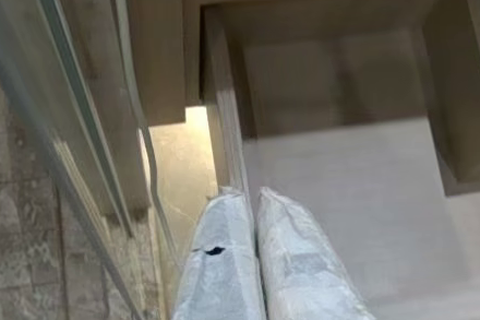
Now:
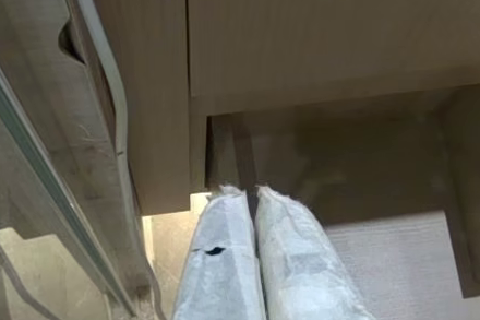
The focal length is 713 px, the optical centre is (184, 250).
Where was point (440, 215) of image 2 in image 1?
[423, 120]
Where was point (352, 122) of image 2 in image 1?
[339, 34]
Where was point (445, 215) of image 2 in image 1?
[428, 119]
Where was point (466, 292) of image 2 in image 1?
[448, 190]
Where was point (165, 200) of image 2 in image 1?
[163, 109]
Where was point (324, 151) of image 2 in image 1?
[312, 61]
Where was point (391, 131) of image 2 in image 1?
[375, 43]
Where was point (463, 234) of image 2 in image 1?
[445, 137]
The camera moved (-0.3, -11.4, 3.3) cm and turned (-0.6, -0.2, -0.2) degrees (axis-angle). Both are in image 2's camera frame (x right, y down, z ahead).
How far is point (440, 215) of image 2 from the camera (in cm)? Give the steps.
Match in image 1: (423, 120)
Lens distortion: small
With the camera's turn undone = (423, 120) rotated by (0.6, 0.2, 0.2) degrees = (427, 113)
Shift in y = 113 − 215 = -102 px
Pixels from centre = 113 − 250 = -137 px
Depth = (focal length × move down − pixels from centre × move ahead) / shift = (713 × (-11.4) − (-137) × 3.3) / (-102) = (-8128.2 − (-452.1)) / (-102) = -7676.1 / (-102) = 75.3 cm
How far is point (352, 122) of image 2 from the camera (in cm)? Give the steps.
Match in image 1: (339, 34)
Lens distortion: small
With the camera's turn undone = (339, 34) rotated by (0.6, 0.2, 0.2) degrees = (343, 26)
Shift in y = 26 − 122 = -96 px
Pixels from centre = 26 − 250 = -224 px
Depth = (focal length × move down − pixels from centre × move ahead) / shift = (713 × (-11.4) − (-224) × 3.3) / (-96) = (-8128.2 − (-739.2)) / (-96) = -7389 / (-96) = 77.0 cm
